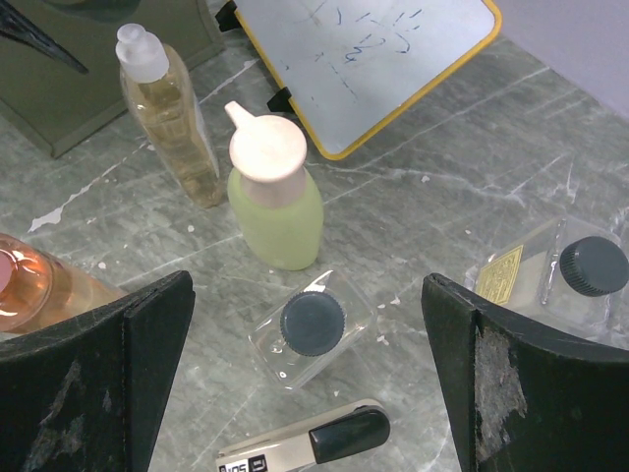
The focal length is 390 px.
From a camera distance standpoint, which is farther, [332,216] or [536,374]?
[332,216]

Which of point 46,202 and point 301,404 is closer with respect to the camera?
point 301,404

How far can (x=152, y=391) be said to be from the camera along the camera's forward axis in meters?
0.112

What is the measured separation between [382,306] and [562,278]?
0.182 metres

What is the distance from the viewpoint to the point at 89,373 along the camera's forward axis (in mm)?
81

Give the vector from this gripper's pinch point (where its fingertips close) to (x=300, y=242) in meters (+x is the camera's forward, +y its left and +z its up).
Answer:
(0.171, 0.015, 0.009)

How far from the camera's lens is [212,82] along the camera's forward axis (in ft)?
1.558

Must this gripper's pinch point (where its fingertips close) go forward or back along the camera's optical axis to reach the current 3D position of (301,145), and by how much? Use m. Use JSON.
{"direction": "forward", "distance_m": 0.093}

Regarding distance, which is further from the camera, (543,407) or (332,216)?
(332,216)

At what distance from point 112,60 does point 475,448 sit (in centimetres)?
47.6

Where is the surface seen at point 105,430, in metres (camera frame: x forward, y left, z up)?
(0.087, 0.049, -0.045)

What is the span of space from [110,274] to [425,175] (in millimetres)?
356

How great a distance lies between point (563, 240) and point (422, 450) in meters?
0.229

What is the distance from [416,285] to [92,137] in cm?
39.9

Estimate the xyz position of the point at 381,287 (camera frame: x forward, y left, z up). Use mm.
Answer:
(400, -62, -56)

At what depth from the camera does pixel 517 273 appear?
0.933 feet

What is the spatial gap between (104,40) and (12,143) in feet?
0.539

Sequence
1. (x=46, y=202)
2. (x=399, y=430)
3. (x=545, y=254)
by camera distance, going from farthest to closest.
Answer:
(x=46, y=202)
(x=399, y=430)
(x=545, y=254)

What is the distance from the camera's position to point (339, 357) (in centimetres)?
37.5

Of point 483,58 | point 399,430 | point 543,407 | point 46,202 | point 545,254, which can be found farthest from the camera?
point 483,58

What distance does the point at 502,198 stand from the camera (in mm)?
443

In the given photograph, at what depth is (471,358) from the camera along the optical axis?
0.339 ft

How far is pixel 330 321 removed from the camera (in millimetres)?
209

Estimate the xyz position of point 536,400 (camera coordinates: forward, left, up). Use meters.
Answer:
(0.073, -0.041, -0.032)

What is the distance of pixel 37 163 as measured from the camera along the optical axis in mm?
426

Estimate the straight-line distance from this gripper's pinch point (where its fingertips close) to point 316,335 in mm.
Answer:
68

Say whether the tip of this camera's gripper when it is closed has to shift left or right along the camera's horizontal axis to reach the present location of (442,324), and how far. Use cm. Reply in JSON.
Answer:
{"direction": "right", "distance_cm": 4.3}
